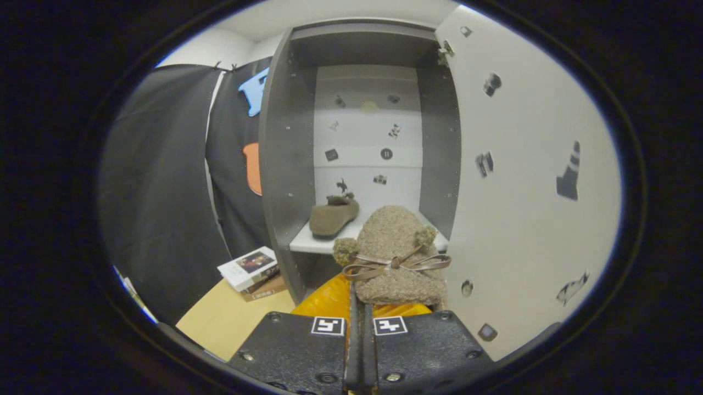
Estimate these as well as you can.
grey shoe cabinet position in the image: 285,164
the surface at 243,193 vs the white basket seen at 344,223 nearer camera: Not in view
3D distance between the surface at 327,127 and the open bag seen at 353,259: Not in the image
